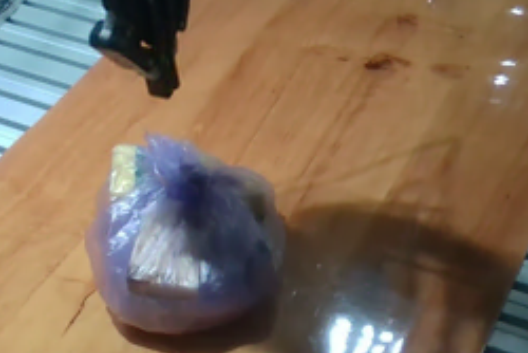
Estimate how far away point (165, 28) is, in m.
0.803
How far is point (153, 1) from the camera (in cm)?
75.4
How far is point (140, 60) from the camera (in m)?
0.771
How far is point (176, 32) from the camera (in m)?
0.812
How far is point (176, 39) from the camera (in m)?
0.815
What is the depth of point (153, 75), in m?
0.806
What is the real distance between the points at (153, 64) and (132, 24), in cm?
4.2
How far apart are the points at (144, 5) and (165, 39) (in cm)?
6.0
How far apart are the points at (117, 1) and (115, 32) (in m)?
0.025
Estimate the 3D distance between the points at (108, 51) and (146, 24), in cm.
3.8
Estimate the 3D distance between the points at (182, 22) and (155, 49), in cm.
4.6
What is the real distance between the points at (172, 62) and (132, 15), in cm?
8.2
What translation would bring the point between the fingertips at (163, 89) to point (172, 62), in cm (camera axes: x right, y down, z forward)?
0.9, -2.0, -1.5
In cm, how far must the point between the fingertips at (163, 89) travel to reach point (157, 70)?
3.5
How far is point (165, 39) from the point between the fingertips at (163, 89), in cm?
4.7
